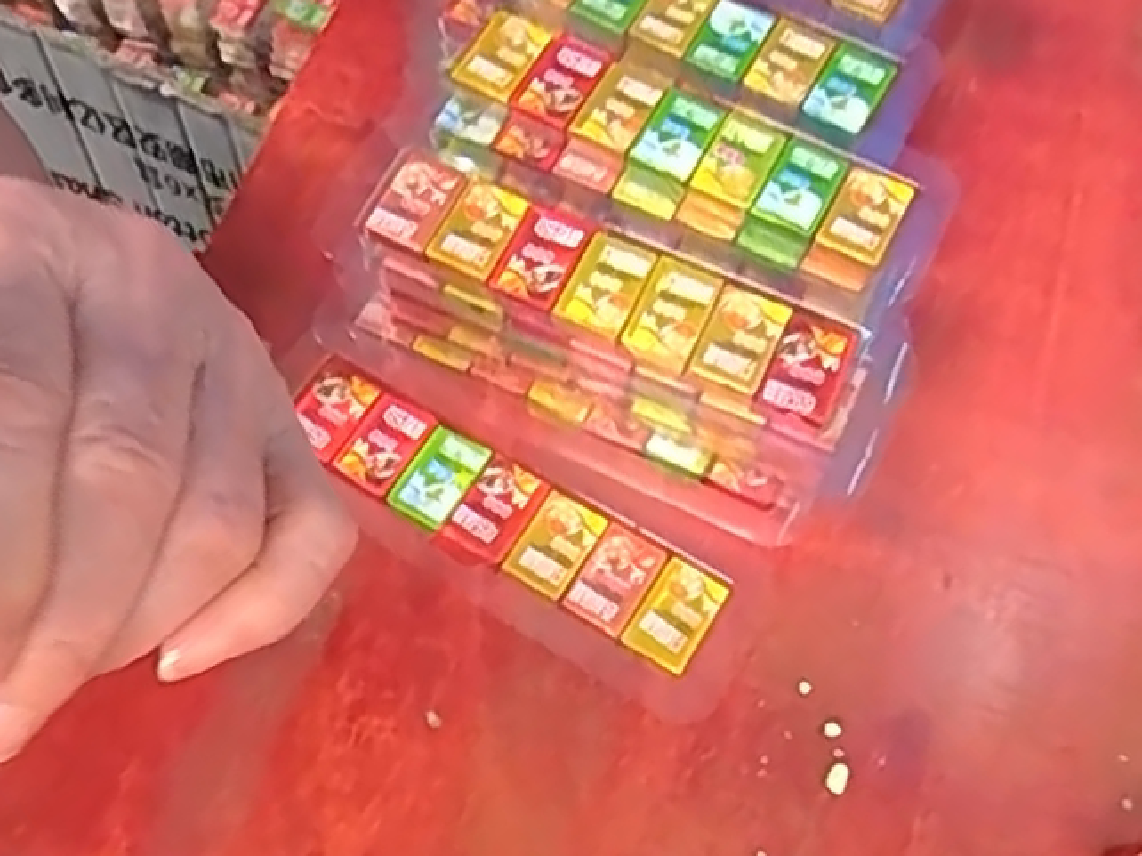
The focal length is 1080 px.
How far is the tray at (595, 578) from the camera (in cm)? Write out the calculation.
Endpoints: (295, 397), (742, 649)
Actual span: about 13.0 cm
Span in pixels = sqrt((742 - 295)^2 + (649 - 397)^2) = 513 px
Depth = focal length * actual span / span in pixels = 1080 * 13.0 / 513 = 27.4 cm
